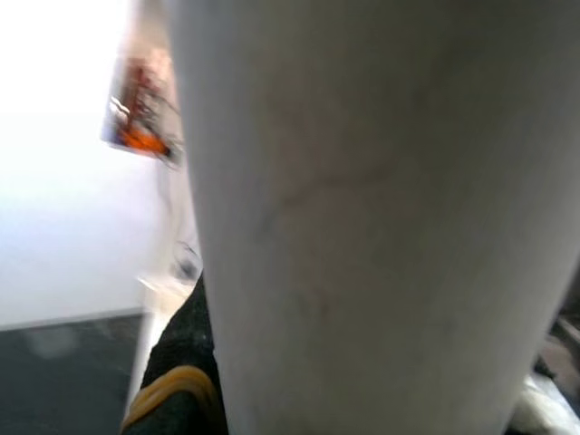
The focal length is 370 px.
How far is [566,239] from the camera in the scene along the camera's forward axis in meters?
0.054

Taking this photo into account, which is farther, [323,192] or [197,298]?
[197,298]

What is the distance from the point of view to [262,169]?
2.08 inches

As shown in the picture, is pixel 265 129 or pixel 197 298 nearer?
pixel 265 129

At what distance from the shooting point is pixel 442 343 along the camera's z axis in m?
0.057

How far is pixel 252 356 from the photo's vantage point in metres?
0.065

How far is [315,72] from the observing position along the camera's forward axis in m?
0.046

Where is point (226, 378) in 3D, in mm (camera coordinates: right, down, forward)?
(-11, 30, 67)

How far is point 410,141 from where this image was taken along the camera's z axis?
4.6 cm

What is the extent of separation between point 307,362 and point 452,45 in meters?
0.050

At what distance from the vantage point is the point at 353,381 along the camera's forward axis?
0.061 m

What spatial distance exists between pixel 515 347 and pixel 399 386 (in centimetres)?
2.1

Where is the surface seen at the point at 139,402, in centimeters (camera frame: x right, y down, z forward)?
(-2.5, 3.1, 6.1)

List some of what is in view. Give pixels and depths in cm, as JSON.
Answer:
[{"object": "leg", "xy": [362, 227], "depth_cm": 5.1}]

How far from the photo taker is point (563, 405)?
0.065 meters

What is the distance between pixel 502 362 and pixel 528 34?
0.050 meters

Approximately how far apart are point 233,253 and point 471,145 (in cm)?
3.9
